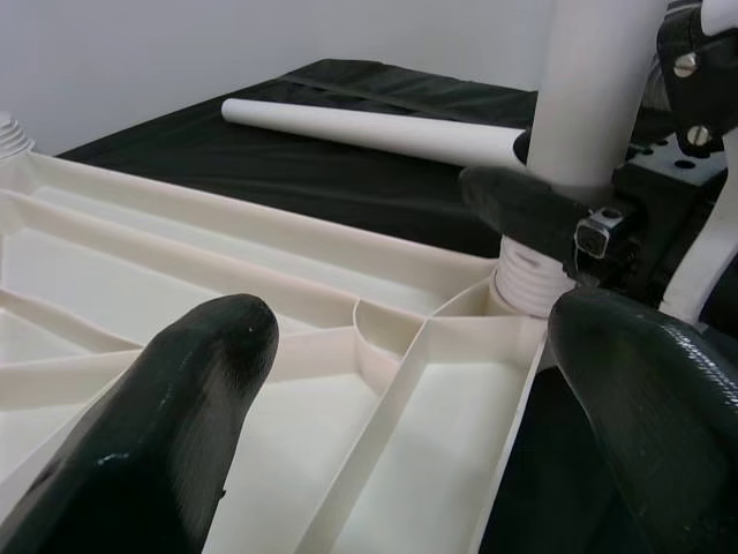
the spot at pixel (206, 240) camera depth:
30.9 cm
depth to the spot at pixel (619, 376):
7.7 cm
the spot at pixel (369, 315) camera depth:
22.7 cm
